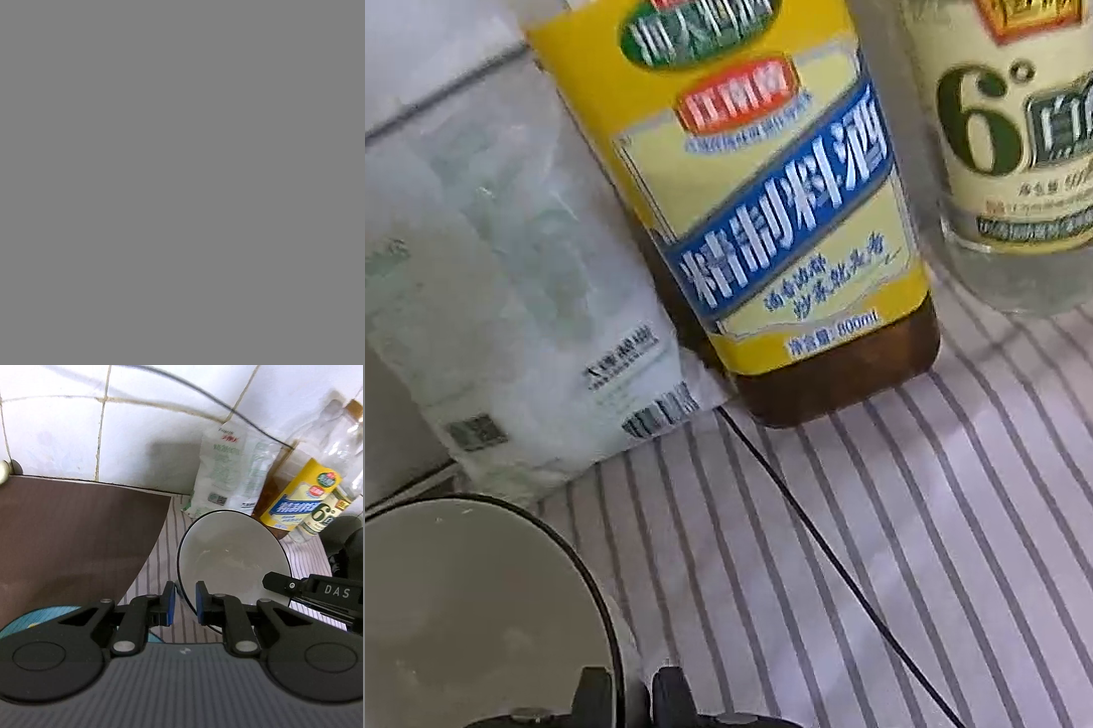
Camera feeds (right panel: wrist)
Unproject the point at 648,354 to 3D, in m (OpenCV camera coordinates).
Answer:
(-0.027, -0.003, 0.251)

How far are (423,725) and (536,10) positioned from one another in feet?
0.580

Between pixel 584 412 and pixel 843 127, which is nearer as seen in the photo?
pixel 843 127

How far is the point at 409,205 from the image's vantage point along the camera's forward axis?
0.729ft

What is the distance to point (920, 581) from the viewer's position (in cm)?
21.3

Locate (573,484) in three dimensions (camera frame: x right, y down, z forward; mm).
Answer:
(-60, 45, 281)

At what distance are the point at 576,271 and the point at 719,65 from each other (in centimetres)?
9.4

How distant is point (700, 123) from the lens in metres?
0.178

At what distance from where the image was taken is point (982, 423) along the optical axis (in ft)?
0.779

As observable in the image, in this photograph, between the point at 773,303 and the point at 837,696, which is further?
the point at 773,303

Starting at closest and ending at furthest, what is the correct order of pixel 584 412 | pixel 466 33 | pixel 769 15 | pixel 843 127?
1. pixel 769 15
2. pixel 843 127
3. pixel 466 33
4. pixel 584 412

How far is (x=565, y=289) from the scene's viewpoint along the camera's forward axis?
0.239m

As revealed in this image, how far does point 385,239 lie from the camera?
0.222 meters

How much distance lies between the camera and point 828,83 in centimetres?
17.9

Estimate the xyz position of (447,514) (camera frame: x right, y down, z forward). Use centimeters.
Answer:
(-6.9, 3.6, 17.3)

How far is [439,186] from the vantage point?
223mm

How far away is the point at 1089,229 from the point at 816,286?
9.9cm

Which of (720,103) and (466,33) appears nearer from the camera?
(720,103)

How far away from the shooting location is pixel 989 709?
18.1 cm

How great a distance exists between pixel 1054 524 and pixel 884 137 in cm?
12.1

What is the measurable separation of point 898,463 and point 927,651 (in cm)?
6.4

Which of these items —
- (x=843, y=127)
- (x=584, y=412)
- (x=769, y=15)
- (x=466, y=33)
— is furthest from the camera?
(x=584, y=412)

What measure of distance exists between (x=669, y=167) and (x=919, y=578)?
13.5 cm
